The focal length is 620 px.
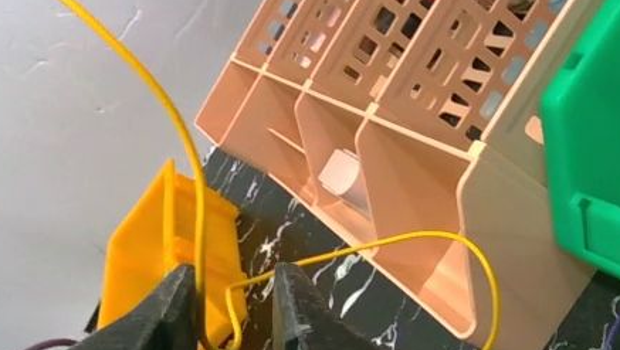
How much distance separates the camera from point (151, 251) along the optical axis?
0.59 meters

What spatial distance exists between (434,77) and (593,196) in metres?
0.10

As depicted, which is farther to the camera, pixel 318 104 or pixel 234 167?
pixel 234 167

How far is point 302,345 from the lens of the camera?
0.294 ft

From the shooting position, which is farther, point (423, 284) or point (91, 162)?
point (91, 162)

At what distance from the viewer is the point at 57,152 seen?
695 mm

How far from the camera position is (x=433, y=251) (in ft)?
1.11

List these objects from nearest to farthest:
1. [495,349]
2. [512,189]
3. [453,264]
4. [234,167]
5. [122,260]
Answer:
[512,189] → [495,349] → [453,264] → [122,260] → [234,167]

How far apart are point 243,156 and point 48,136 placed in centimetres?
34.4

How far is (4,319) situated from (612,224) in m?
0.71

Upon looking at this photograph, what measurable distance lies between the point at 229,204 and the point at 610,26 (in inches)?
15.93

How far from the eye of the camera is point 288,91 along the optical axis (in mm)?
428

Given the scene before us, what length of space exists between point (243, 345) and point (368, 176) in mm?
220

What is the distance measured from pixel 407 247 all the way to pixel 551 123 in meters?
0.12

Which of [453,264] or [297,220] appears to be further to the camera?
[297,220]

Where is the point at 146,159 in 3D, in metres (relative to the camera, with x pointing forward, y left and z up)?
(0.739, 0.200, 0.019)

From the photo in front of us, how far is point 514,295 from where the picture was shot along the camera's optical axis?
25.4 cm

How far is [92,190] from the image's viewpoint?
2.372ft

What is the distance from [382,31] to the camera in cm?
38.3

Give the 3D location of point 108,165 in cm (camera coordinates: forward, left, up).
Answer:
(72.3, 24.2, 1.2)

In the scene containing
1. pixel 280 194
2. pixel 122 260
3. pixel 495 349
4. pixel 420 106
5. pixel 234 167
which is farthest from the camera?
pixel 234 167

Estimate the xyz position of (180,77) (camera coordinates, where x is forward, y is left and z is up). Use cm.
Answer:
(72.9, 15.5, 11.6)

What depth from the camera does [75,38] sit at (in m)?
0.67
